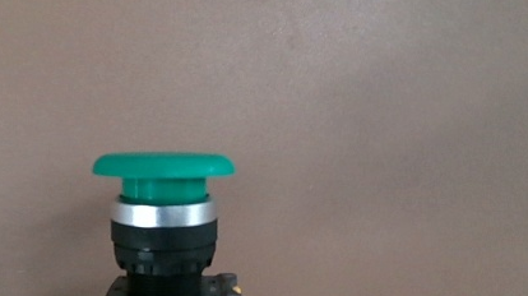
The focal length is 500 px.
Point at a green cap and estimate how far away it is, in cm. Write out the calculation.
Position in the image: (158, 179)
Edges: (163, 152), (163, 204)
Size in the image = 204 - 152 = 52 px
True size ~ 1.3 cm
Depth = focal length * true size / size in the image = 500 * 1.3 / 52 = 12.5 cm
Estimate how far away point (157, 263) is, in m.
0.128
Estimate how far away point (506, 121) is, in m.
0.284
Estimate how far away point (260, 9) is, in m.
0.276
